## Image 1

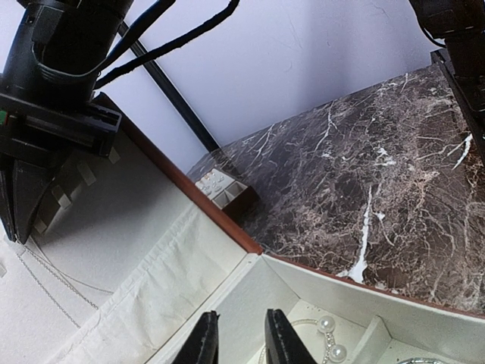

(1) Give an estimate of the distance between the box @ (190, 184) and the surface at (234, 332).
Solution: approx. 108 mm
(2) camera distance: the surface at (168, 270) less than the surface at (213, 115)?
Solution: yes
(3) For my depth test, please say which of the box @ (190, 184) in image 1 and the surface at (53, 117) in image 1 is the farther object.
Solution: the box @ (190, 184) in image 1
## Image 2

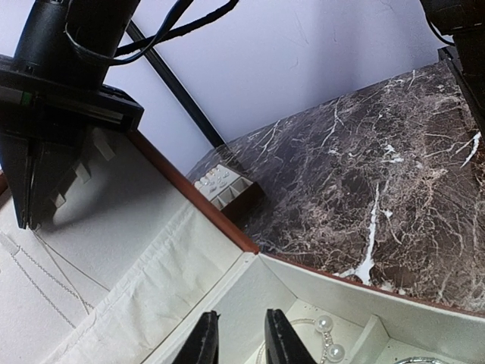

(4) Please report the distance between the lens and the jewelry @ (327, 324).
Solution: approx. 149 mm
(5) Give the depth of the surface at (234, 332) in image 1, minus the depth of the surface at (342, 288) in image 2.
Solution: 44 mm
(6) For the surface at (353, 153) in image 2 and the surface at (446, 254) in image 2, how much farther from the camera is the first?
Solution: approx. 175 mm
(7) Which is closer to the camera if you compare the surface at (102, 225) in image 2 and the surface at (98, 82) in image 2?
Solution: the surface at (98, 82) in image 2
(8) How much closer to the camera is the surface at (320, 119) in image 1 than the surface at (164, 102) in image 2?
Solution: 335 mm
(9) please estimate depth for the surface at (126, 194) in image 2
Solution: approx. 170 mm
